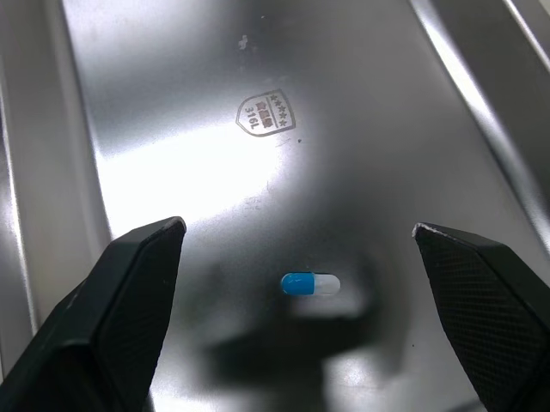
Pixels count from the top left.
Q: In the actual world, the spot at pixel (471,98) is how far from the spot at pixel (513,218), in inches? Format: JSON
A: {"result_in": 2.1}
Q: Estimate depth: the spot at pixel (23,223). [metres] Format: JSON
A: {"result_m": 0.103}
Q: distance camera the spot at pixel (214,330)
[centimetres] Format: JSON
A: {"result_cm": 11.6}
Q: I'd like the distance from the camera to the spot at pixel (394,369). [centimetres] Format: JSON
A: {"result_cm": 11.4}
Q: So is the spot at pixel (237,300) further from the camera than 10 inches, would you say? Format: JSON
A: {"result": false}
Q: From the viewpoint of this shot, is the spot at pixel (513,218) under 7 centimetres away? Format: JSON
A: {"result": false}
